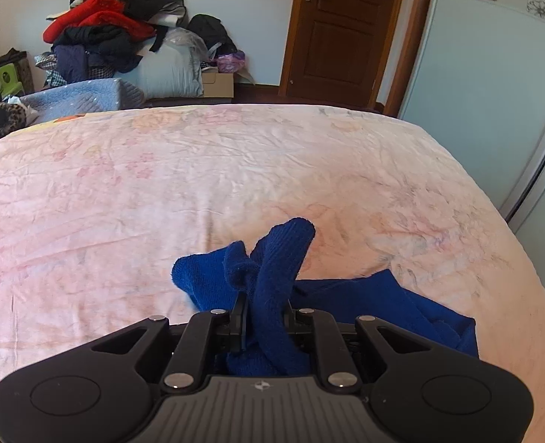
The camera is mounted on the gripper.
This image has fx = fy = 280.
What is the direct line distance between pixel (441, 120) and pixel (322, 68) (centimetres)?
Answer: ~143.6 centimetres
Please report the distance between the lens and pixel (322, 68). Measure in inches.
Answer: The camera is 81.1 inches from pixel (322, 68).
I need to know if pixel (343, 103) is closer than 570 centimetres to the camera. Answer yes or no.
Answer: yes
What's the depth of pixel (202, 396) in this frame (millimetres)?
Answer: It's roughly 52 millimetres from the lens.
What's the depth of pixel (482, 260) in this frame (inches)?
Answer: Looks like 12.8 inches.
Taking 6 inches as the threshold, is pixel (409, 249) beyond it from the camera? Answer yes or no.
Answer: yes
